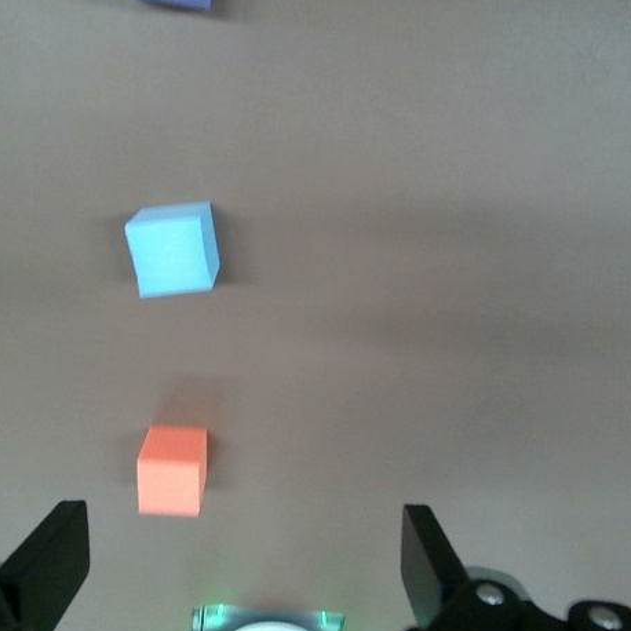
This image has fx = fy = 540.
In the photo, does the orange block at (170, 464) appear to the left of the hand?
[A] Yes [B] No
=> [A]
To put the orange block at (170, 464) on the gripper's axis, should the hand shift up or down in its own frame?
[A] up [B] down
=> [B]
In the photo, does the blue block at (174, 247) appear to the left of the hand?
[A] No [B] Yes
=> [B]
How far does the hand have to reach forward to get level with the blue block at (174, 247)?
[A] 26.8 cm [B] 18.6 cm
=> [A]
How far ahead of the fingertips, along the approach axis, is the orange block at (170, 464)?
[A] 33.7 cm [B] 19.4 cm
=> [A]
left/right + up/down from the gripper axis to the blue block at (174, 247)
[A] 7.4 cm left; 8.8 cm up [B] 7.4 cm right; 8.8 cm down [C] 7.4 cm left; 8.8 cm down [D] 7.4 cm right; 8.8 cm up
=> [A]
